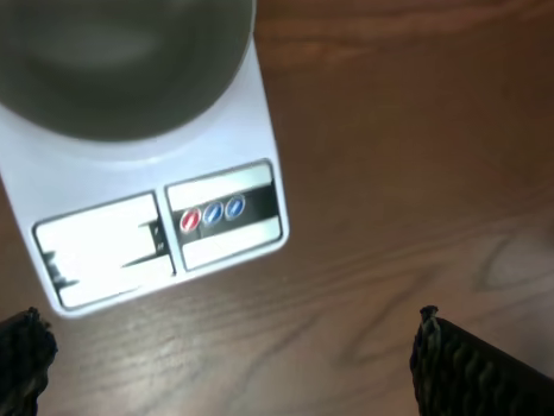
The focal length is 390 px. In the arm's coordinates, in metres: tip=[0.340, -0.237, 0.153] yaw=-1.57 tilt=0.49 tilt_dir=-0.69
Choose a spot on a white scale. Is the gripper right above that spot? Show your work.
White scale: pixel (144, 213)
Spot straight below the gripper: (157, 240)
Error right in the picture ≈ -0.008 m
Error up in the picture ≈ 0.017 m
Picture right, in the arm's axes = (cos(yaw), sin(yaw)) = (cos(-1.57), sin(-1.57)) = (0.001, -1.000)
Picture up, in the arm's axes = (-sin(yaw), cos(yaw)) = (1.000, 0.001)
Move = error right × picture right + error up × picture up = -0.008 × (0.001, -1.000) + 0.017 × (1.000, 0.001) = (0.017, 0.008) m
Target = tip + move = (0.340, -0.237) + (0.017, 0.008) = (0.357, -0.229) m
Length of the move = √(0.017² + 0.008²) = 0.019 m
Lined up (within 0.02 m)? 0.019 < 0.02, so yes
